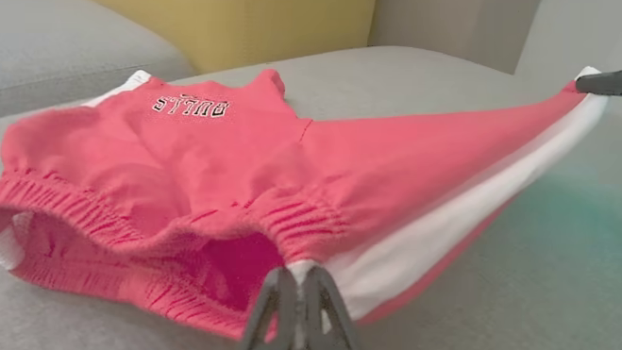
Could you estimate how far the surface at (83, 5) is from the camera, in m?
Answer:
About 0.787 metres
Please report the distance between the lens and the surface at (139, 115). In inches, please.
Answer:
About 12.7 inches
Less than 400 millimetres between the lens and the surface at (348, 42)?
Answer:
No
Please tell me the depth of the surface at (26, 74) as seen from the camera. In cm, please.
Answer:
About 53.7 centimetres
